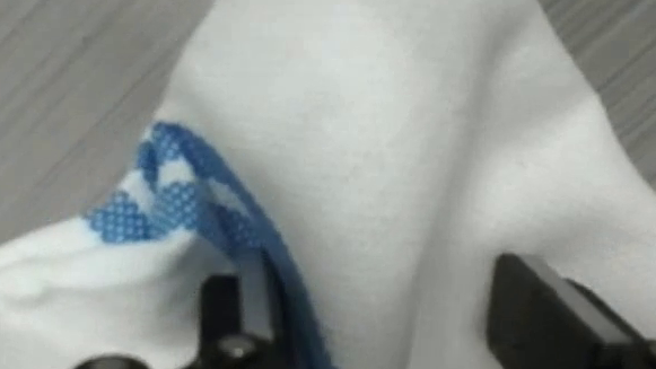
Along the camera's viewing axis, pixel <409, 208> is 6.3 inches out.
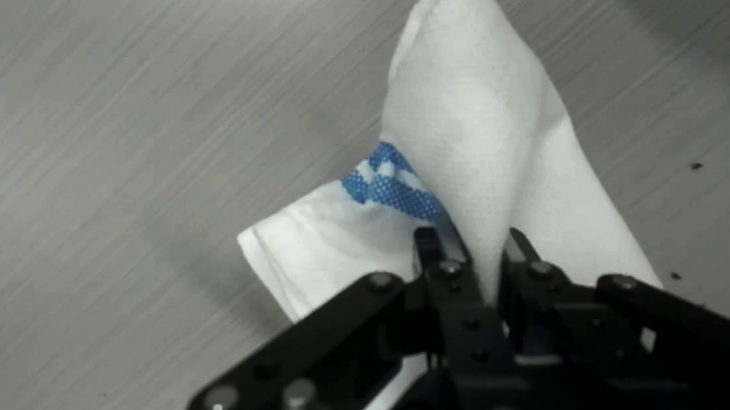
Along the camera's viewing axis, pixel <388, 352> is 4.8 inches out.
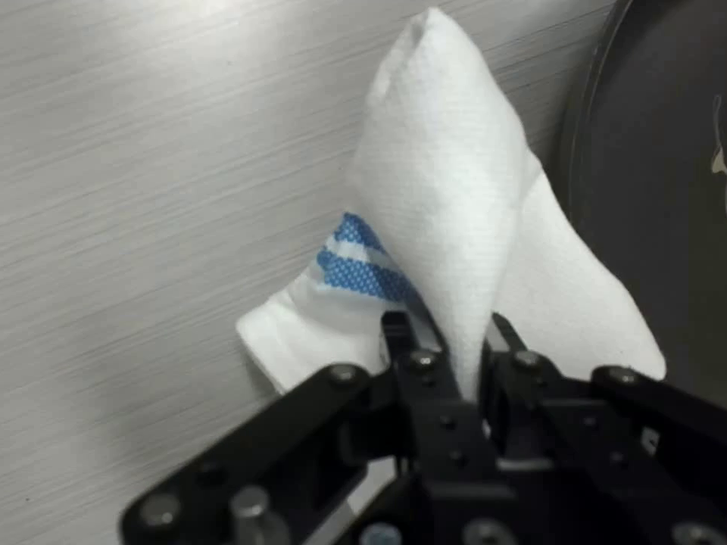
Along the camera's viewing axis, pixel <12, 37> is 9.7 inches out.
